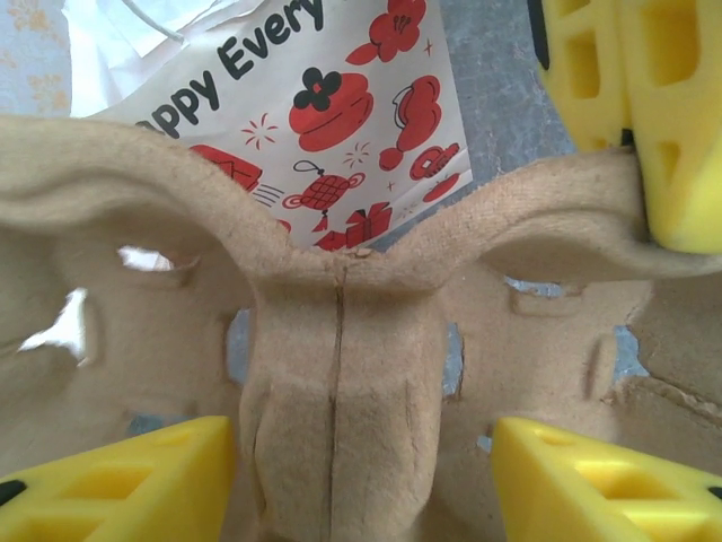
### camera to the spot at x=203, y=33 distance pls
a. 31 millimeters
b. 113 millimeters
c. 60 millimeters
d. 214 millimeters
d. 214 millimeters

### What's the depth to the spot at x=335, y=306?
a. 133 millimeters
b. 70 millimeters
b. 70 millimeters

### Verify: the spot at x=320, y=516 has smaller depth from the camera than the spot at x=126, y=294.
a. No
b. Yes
b. Yes

